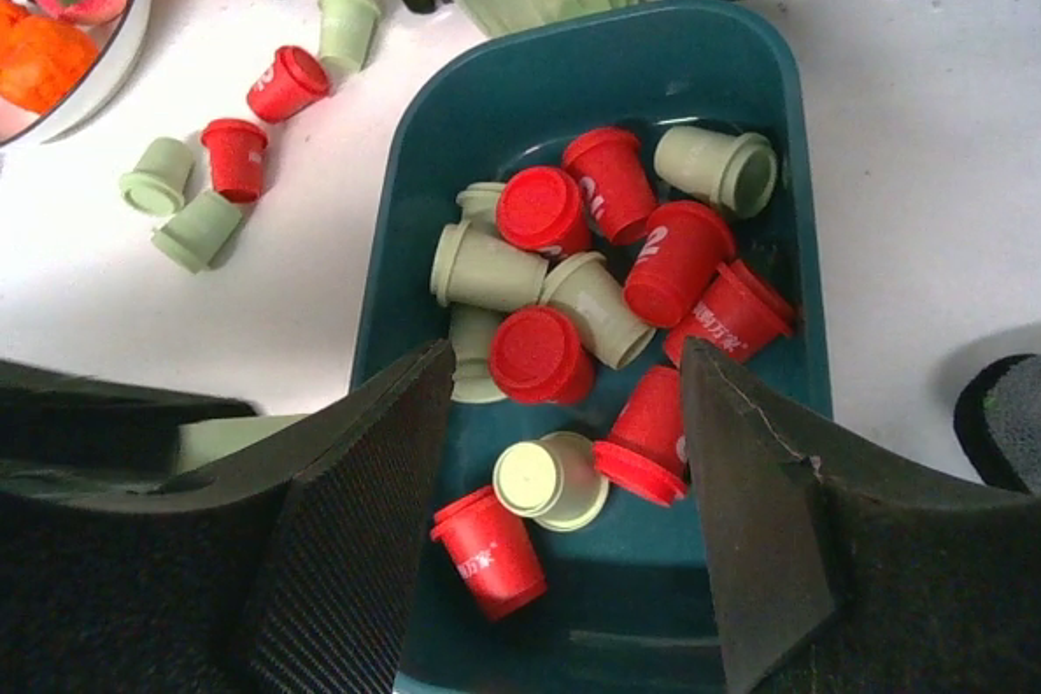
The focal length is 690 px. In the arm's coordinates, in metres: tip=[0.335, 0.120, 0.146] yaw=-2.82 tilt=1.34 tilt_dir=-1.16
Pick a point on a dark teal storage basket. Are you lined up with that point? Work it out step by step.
Dark teal storage basket: at (621, 623)
Where the gripper would land if it went straight down: (665, 452)
Error right in the picture ≈ -0.027 m
Error up in the picture ≈ -0.053 m
Picture right, in the arm's axes = (cos(yaw), sin(yaw)) = (cos(-2.82), sin(-2.82)) = (-0.949, -0.316)
Picture up, in the arm's axes = (-sin(yaw), cos(yaw)) = (0.316, -0.949)
Move = error right · picture right + error up · picture up = -0.027 · (-0.949, -0.316) + (-0.053) · (0.316, -0.949) = (0.009, 0.059) m
Target = tip + move = (0.335, 0.120) + (0.009, 0.059) = (0.344, 0.179) m
Length of the move = √(0.009² + 0.059²) = 0.060 m
Lined up (within 0.02 m)? 0.060 ≥ 0.02, so no
